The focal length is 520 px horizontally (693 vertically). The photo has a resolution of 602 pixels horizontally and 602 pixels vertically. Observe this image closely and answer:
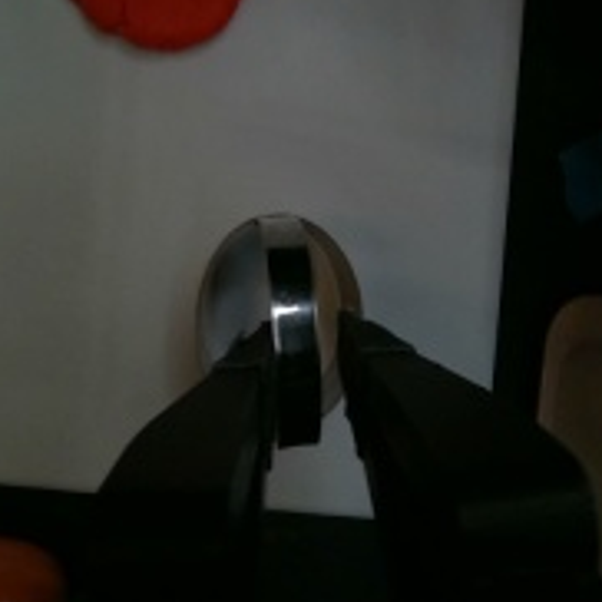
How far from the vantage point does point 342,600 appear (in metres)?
0.201

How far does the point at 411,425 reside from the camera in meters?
0.089

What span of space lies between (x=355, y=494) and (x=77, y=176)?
0.137m

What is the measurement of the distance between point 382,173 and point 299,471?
9.0 cm

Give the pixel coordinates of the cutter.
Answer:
(282, 282)

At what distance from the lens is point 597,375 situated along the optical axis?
211mm

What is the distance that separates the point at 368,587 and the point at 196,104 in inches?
5.99

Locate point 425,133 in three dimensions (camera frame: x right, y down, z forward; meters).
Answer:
(0.048, -0.048, 0.201)

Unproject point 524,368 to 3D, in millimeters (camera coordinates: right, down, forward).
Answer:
(88, 20, 209)

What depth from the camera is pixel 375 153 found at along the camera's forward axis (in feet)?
0.650

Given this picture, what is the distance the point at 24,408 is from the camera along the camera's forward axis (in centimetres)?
18.4

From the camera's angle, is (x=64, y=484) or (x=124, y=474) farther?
(x=64, y=484)

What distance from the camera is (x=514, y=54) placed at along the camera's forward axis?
20.5 cm

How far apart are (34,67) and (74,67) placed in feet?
0.046

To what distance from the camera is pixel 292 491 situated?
0.197 m

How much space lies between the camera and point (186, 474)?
0.251 ft

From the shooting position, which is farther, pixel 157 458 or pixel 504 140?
pixel 504 140

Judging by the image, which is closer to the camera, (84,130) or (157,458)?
(157,458)
